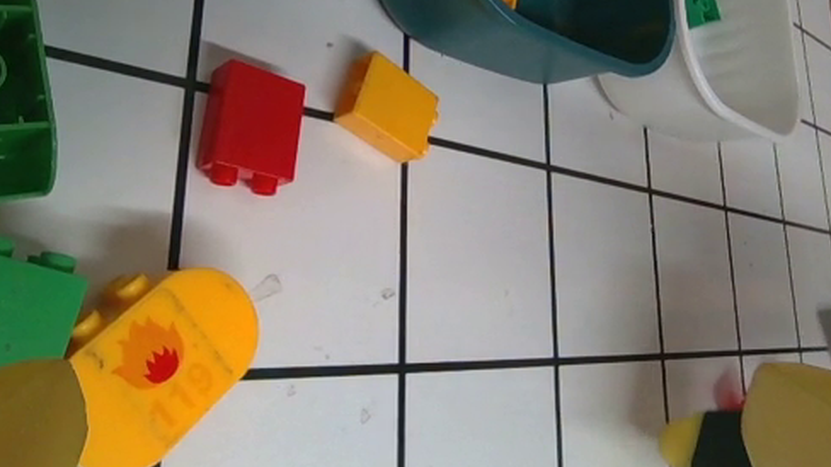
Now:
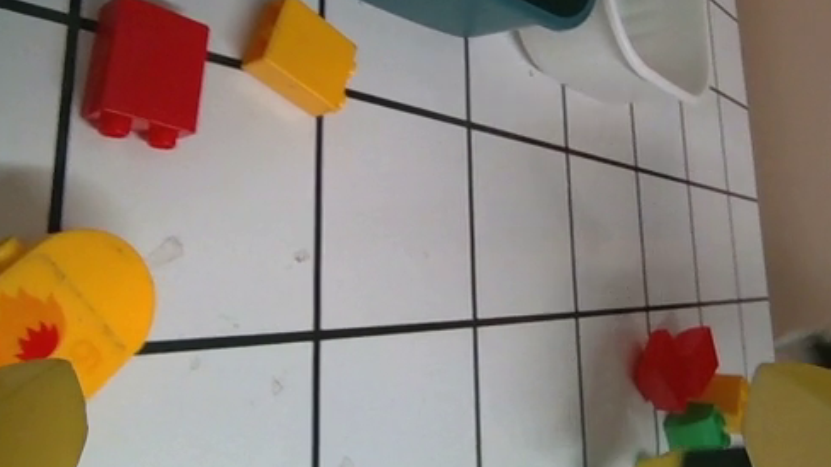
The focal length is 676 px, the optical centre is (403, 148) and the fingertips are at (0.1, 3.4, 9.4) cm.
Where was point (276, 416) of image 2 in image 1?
[364, 443]
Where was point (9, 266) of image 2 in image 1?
[139, 298]
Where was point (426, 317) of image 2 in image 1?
[507, 355]
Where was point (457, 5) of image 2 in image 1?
[533, 57]
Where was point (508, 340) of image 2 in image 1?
[591, 379]
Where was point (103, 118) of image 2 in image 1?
[214, 169]
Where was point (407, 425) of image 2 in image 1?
[489, 459]
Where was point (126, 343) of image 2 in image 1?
[233, 368]
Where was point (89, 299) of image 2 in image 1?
[203, 328]
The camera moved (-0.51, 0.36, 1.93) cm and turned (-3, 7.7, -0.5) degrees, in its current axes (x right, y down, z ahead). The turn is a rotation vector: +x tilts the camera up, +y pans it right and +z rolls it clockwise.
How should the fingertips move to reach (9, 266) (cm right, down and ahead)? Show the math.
Match in image 1: (139, 298)
Lens distortion: small, but there's too little parallax to triangulate reliably
Depth by eye ≈ 15.9 cm
Right of the camera = (x - centre x) × depth / focal length = (9 - 403) × 15.9 / 676 = -9.3 cm
Down from the camera = (y - centre y) × depth / focal length = (266 - 148) × 15.9 / 676 = 2.8 cm
From the fingertips = (right, down, depth) - fingertips = (-9.3, 2.8, 15.9) - (0.1, 3.4, 9.4) = (-9.4, -0.6, 6.5) cm
Between the fingers? no
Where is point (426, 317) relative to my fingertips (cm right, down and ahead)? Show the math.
Match in image 1: (507, 355)
Lens distortion: small, but there's too little parallax to triangulate reliably
Depth by eye ≈ 30.6 cm
Right of the camera = (x - centre x) × depth / focal length = (426 - 403) × 30.6 / 676 = 1.0 cm
Down from the camera = (y - centre y) × depth / focal length = (317 - 148) × 30.6 / 676 = 7.7 cm
From the fingertips = (right, down, depth) - fingertips = (1.0, 7.7, 30.6) - (0.1, 3.4, 9.4) = (0.9, 4.3, 21.2) cm
Between the fingers? no
